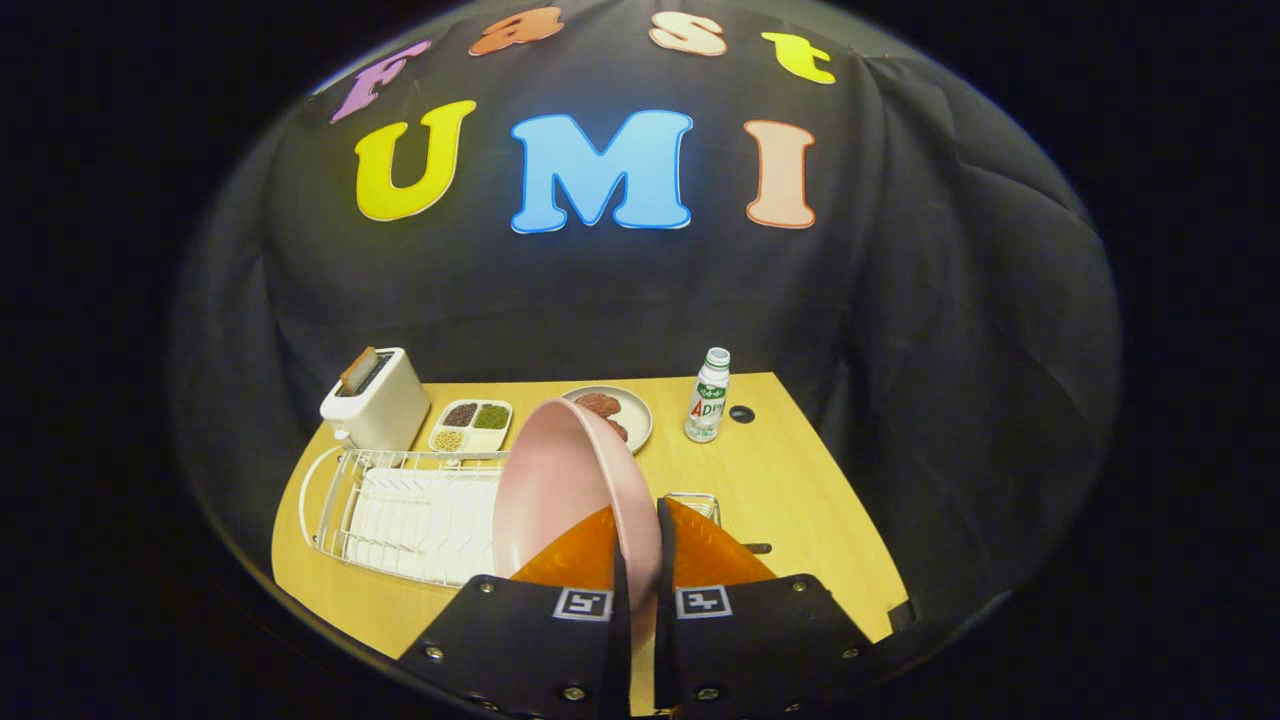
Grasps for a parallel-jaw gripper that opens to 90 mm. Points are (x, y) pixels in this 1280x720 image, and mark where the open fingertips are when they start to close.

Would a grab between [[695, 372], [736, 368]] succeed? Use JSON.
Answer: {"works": true}

